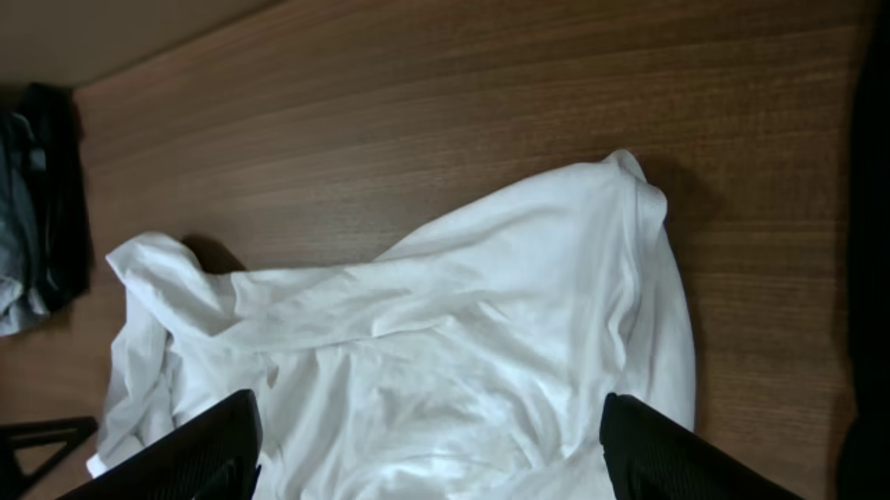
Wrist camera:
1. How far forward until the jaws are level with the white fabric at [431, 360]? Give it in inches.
Something like 6.9 inches.
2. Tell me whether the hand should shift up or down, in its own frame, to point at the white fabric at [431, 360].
The gripper should go down.
